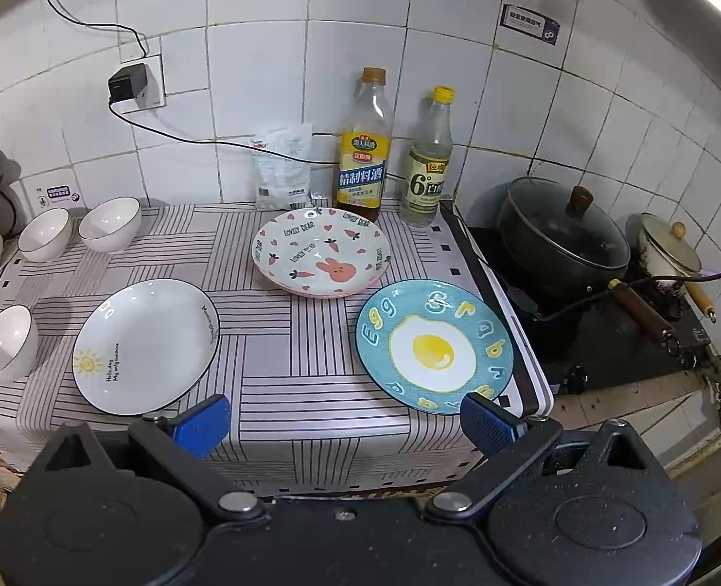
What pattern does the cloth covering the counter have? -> It has blocks of thin dark parallel lines running in different directions.
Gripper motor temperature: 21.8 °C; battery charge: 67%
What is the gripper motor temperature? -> 21.8 °C
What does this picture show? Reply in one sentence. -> A robot gripper faces a kitchen counter with plates, bowls and bottles on a patterned cloth, next to a stove with pans.
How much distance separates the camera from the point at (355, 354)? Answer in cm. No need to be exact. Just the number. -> 43
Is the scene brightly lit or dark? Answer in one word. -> Bright
